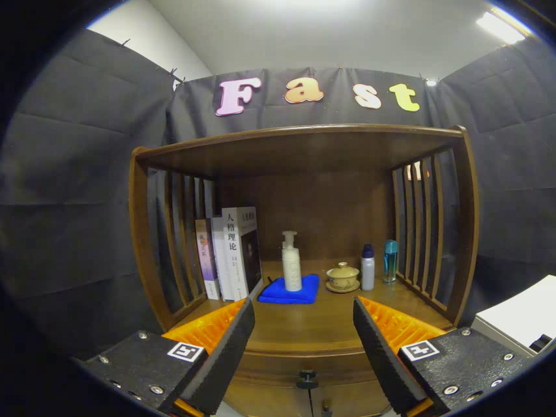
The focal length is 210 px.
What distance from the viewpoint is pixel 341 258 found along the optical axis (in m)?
0.601

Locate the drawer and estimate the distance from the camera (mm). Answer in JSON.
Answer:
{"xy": [306, 366], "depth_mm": 252}

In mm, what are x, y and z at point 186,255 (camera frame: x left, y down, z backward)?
(210, 119, -445)

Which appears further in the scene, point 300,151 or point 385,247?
point 385,247

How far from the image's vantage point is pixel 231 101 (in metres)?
1.048

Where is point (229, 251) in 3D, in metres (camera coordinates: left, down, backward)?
(0.110, 0.109, -0.462)

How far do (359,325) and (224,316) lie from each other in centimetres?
9.0

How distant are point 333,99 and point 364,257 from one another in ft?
3.196

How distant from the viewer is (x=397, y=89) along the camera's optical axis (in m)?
0.982

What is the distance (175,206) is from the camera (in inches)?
17.69

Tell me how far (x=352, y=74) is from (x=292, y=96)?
17.48 inches

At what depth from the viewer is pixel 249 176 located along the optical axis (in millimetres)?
621

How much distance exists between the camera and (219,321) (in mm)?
111

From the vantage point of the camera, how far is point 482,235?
27.75 inches

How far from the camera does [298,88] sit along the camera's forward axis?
1.018 metres

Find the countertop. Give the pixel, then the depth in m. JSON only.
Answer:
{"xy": [309, 324], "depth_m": 0.360}

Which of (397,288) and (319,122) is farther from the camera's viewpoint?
(319,122)

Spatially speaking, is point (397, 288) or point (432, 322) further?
point (397, 288)

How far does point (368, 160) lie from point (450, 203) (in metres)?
0.969
